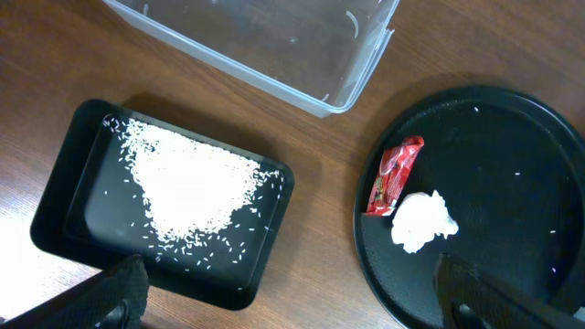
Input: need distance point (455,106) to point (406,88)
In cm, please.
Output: 7.4 centimetres
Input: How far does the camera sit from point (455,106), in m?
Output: 0.415 metres
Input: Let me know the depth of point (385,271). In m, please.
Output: 0.402 metres
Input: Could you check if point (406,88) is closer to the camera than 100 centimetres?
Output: yes
